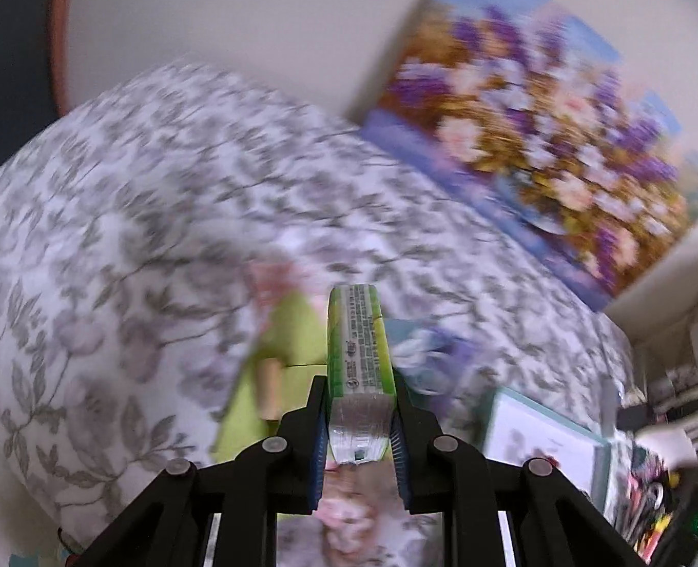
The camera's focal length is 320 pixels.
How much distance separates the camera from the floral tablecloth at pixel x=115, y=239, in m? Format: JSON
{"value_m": 0.271}

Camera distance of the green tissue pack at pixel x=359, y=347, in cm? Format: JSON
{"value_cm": 10.6}

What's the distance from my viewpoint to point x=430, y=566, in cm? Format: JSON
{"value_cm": 20.5}

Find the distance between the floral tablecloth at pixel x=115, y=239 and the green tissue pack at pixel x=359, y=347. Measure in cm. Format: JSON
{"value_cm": 31.3}

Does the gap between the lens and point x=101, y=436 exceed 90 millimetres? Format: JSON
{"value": true}

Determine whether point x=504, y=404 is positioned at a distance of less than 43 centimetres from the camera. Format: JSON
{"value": true}

